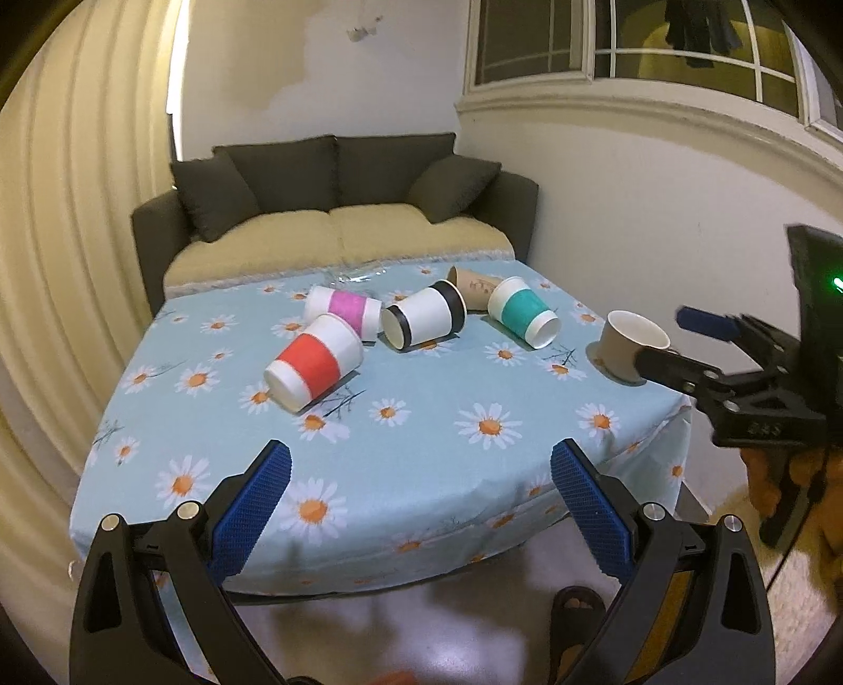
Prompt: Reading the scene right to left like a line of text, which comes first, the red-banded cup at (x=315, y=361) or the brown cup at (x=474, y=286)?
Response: the brown cup

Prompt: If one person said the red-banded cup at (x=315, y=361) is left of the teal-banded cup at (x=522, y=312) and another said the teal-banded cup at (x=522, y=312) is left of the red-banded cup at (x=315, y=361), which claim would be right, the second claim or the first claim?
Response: the first claim

